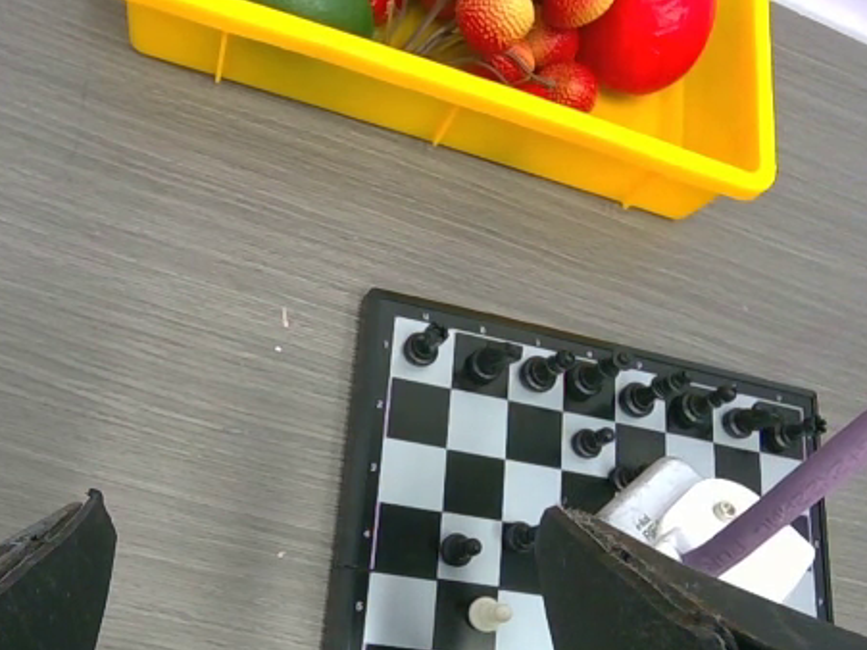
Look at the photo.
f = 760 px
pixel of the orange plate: Not found.
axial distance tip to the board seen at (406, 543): 4 in.
